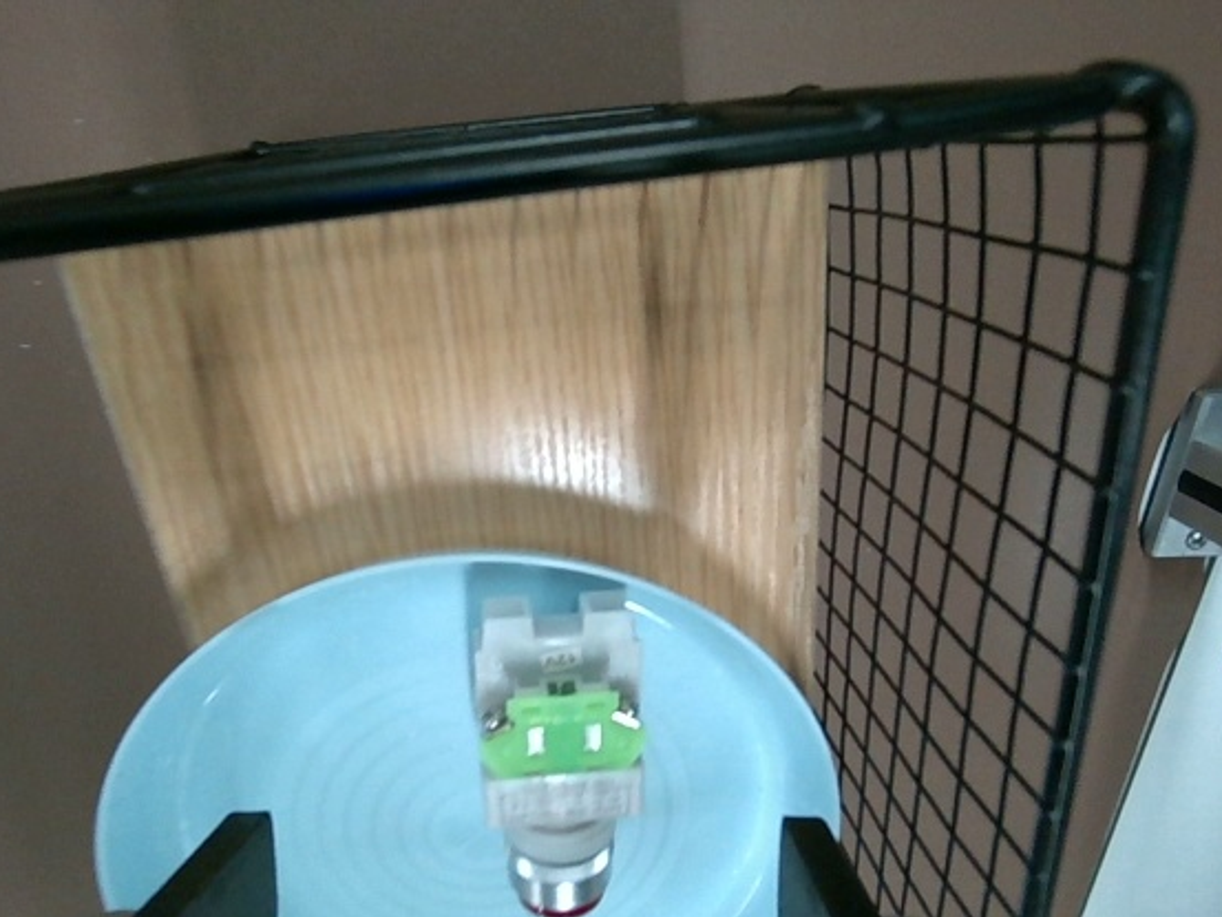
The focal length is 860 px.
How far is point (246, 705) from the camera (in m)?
0.209
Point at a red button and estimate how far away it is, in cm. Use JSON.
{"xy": [557, 765], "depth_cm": 19.0}
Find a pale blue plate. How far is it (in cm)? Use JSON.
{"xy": [288, 774], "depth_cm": 22.2}
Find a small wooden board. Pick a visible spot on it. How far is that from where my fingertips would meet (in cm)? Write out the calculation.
Where the fingertips would meet: pixel (527, 863), depth: about 16.4 cm
Small wooden board: pixel (418, 354), depth: about 18.1 cm
Forward = object depth - fingertip depth = 18.1 - 16.4 = 1.7 cm
Right of the fingertips: about -2.4 cm
Down from the fingertips: about -10.1 cm
Total distance = sqrt(forward^2 + right^2 + down^2) = sqrt(1.7^2 + (-2.4)^2 + (-10.1)^2) = 10.5 cm
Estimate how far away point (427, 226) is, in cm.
17.1
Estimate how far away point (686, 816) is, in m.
0.240
